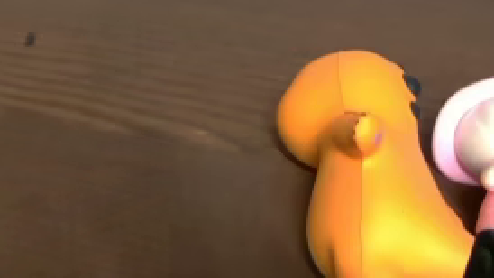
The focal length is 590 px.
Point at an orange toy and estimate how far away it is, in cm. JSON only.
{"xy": [392, 242], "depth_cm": 22.3}
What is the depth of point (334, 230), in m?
0.24
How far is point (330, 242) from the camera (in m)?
0.23
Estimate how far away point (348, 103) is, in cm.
27.1
